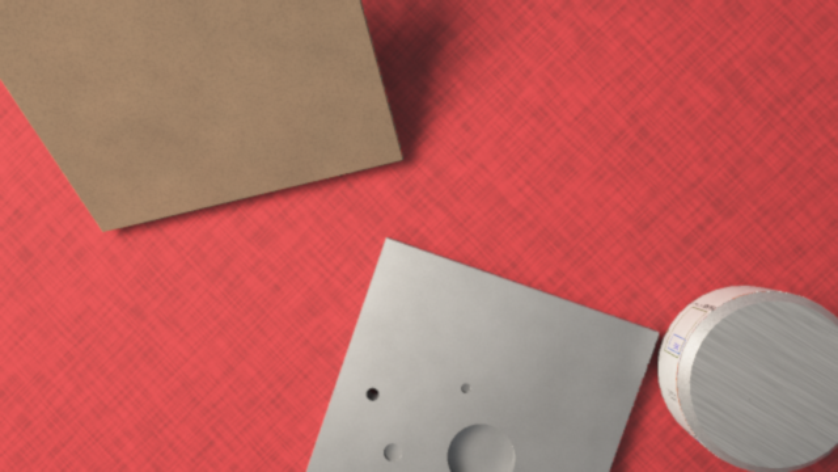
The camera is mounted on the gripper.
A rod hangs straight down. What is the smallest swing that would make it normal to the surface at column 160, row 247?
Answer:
0 deg
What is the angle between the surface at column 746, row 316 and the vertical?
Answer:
90 deg
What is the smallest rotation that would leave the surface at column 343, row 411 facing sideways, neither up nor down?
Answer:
90 deg
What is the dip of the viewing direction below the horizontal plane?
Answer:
87 deg
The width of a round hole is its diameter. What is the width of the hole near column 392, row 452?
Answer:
1 cm
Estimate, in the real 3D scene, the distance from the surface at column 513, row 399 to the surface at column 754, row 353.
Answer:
11 cm
